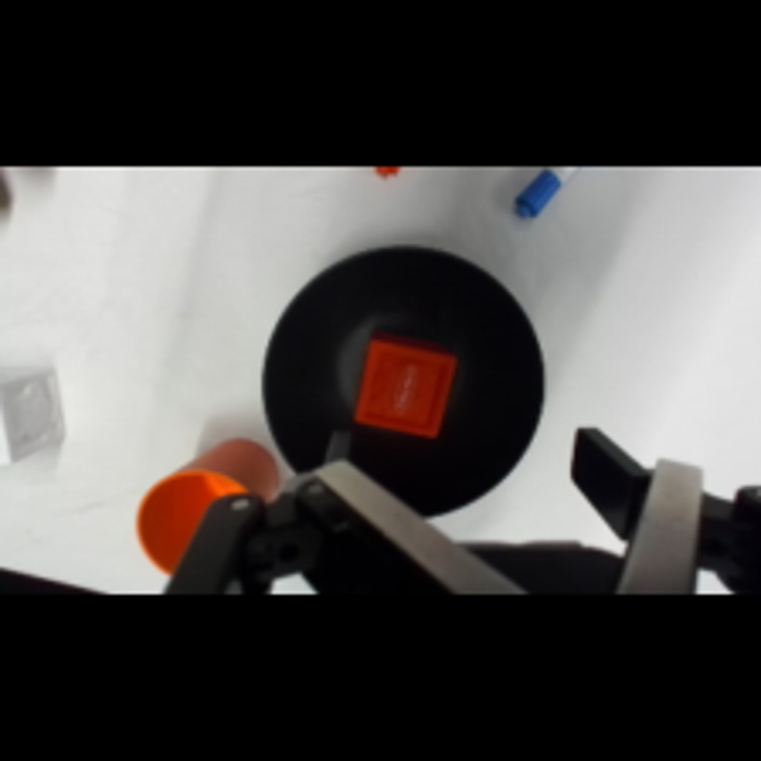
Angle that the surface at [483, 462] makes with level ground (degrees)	66
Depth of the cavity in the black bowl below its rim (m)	0.06
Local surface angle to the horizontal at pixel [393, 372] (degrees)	3
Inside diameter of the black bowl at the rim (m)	0.16
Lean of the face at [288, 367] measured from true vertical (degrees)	27
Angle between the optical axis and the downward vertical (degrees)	12
